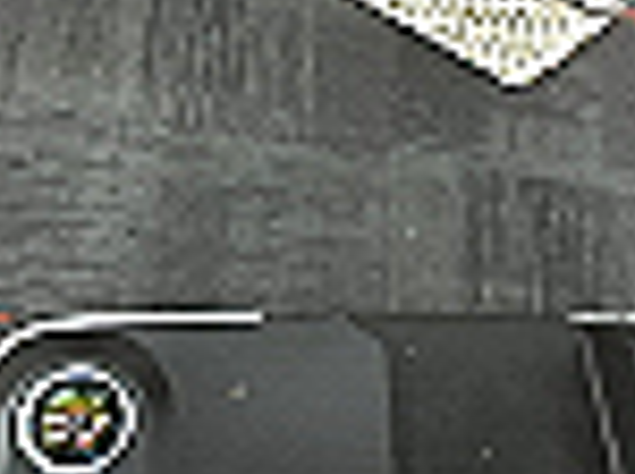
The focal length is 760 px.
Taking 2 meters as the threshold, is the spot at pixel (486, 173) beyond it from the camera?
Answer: No
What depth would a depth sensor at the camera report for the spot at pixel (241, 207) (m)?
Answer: 0.74
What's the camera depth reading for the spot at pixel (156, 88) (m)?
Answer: 0.74
